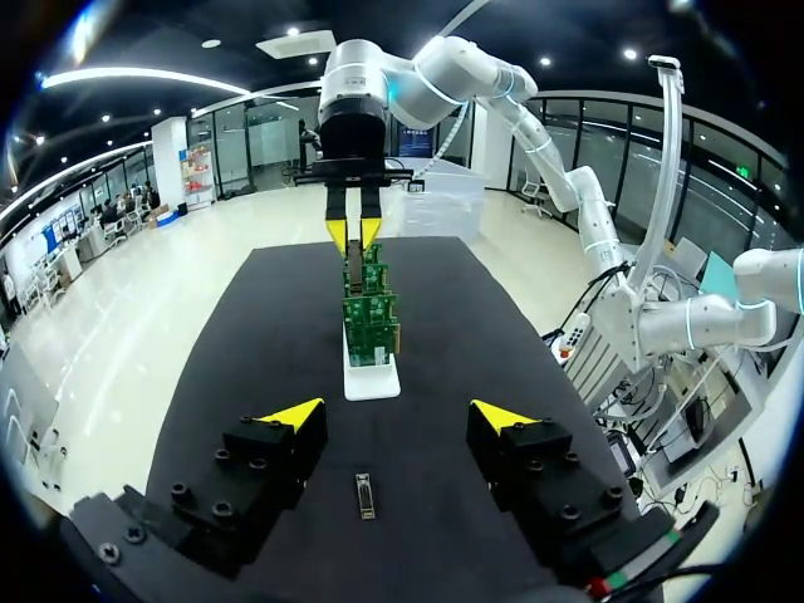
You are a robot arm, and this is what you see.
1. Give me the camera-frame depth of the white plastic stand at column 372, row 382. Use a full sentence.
The white plastic stand at column 372, row 382 lies at roughly 37.7 cm from the camera.
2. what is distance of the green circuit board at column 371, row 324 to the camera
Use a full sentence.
The green circuit board at column 371, row 324 appears at a camera distance of 32.2 cm.
